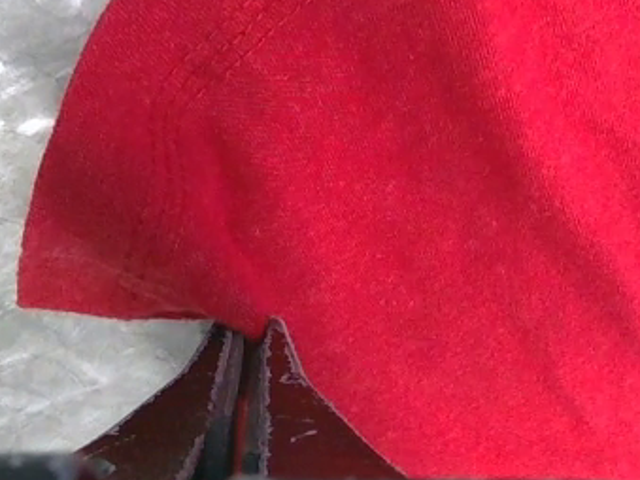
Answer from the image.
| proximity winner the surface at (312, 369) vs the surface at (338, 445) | The surface at (338, 445) |
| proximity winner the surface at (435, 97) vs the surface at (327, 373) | The surface at (435, 97) |
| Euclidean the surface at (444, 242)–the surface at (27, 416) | 10.2 cm |
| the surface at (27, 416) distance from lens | 16.2 cm |
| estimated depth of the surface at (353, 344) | 17.5 cm |
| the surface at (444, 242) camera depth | 16.9 cm |
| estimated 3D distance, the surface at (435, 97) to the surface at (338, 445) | 8.5 cm |
